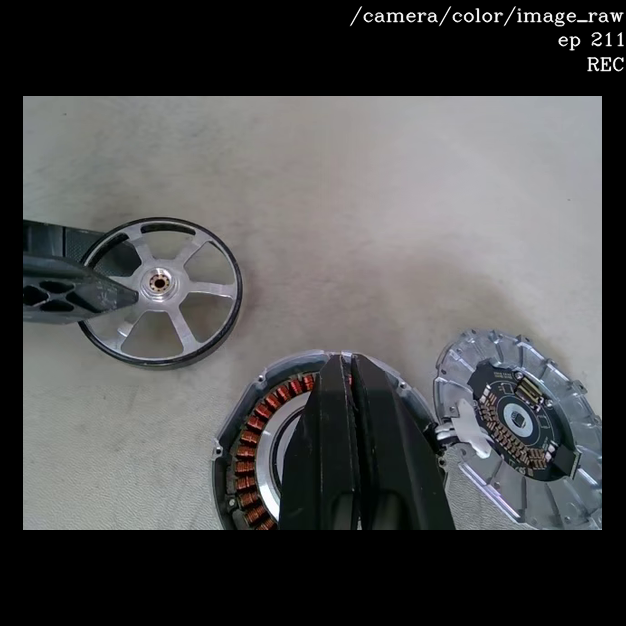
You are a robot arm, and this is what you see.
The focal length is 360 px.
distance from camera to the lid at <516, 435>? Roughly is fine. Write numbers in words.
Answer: Sixteen centimetres
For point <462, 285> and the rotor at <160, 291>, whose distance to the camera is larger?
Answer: Point <462, 285>
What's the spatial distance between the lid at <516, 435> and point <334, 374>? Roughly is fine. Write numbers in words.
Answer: Twelve centimetres
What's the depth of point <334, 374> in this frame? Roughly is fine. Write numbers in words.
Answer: Nine centimetres
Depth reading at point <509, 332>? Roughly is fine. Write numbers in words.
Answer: Twenty-one centimetres
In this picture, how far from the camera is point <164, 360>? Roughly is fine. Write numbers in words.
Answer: Eighteen centimetres
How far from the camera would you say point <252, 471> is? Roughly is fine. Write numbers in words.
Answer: Fourteen centimetres
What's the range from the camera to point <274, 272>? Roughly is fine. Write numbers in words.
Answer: Twenty-three centimetres
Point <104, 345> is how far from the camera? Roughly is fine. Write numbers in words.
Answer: Eighteen centimetres
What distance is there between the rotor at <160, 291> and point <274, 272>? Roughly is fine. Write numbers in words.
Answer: Seven centimetres
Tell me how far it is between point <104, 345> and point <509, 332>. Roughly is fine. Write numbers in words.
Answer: Twenty-two centimetres
